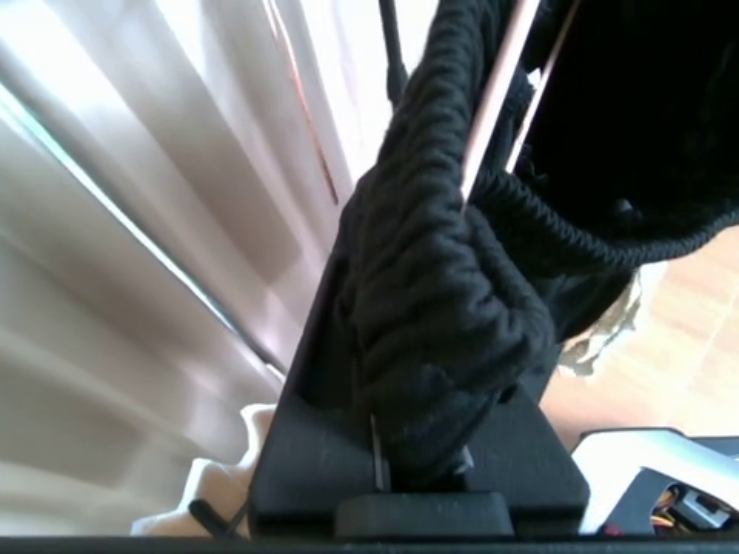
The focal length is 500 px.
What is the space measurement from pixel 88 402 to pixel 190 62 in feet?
1.917

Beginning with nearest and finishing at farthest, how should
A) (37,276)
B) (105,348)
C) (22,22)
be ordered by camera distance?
(22,22), (37,276), (105,348)

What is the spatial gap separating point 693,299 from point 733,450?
0.502 meters

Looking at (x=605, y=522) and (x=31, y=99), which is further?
(x=605, y=522)

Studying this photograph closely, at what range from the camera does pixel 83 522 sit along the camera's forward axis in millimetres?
1076

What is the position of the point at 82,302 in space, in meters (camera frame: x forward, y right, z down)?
(0.762, -0.446, 0.039)

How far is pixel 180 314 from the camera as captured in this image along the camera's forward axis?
0.897 m

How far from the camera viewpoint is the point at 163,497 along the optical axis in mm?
1208

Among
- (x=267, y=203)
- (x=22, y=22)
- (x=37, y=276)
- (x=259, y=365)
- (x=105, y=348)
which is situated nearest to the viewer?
(x=22, y=22)

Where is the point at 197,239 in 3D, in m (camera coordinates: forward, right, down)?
(0.832, -0.287, -0.063)

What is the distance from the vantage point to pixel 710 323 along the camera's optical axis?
50.51 inches

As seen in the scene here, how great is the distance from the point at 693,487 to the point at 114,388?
40.27 inches

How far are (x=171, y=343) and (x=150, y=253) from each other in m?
0.282

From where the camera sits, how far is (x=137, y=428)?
0.982 meters

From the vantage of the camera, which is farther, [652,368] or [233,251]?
[652,368]

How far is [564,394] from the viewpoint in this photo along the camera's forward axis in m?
1.260

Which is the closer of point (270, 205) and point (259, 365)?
point (270, 205)

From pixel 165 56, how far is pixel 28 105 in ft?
0.601

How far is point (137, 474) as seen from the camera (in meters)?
1.076

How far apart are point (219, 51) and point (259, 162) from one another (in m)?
0.214

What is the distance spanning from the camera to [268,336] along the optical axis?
44.13 inches

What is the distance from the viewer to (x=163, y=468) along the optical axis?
1169mm

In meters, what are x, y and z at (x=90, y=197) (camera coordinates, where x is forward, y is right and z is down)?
(0.634, -0.361, -0.103)
